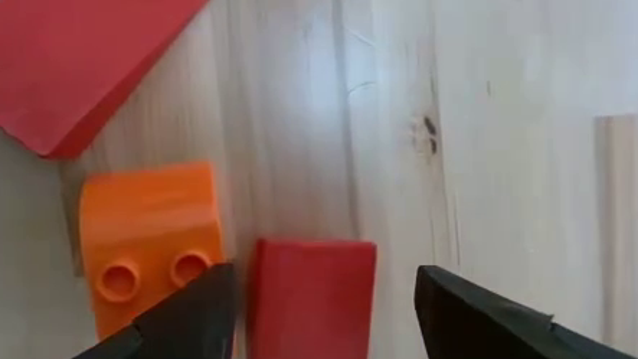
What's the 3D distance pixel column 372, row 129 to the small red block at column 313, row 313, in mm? approx. 53 millimeters
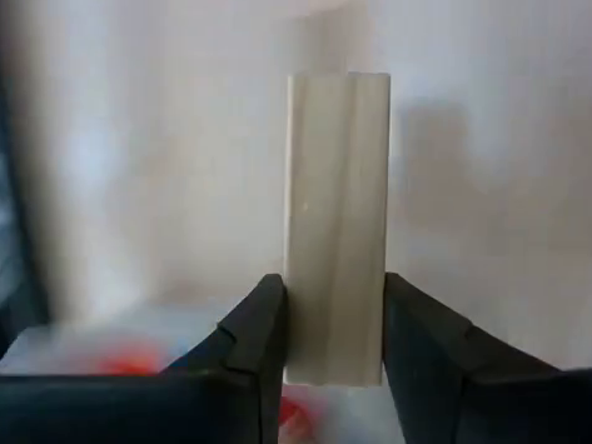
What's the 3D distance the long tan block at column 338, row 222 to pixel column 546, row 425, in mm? approx. 58 millimeters
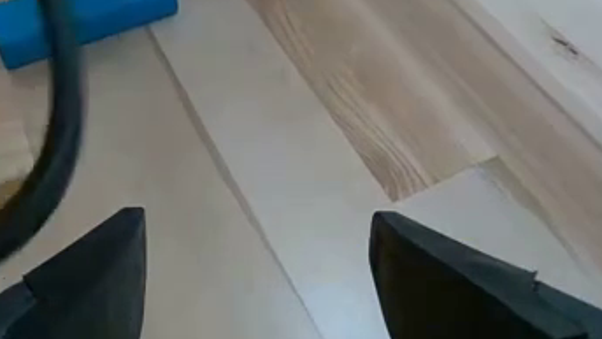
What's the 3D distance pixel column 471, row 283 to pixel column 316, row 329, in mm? approx. 103 millimeters
